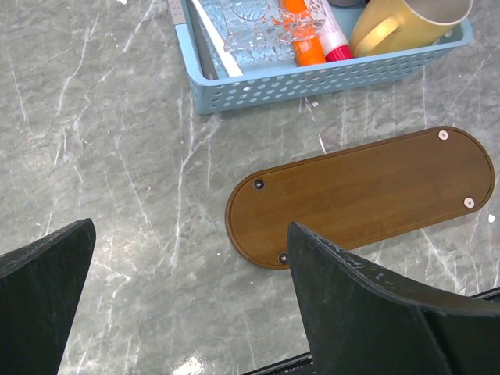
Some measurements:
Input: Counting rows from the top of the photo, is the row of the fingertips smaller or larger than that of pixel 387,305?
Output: Smaller.
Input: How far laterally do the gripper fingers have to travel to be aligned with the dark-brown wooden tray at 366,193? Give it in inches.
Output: Right: 6.9 in.
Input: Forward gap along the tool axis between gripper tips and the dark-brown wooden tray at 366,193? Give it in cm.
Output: 13.9 cm.
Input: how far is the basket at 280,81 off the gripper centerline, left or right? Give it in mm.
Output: Right: 80 mm.
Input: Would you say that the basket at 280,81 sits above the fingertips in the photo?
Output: Yes.
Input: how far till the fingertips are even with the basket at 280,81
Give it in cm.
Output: 20.8 cm.
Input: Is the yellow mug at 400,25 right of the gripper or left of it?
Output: Right.
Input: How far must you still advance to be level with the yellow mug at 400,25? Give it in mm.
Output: 241 mm.
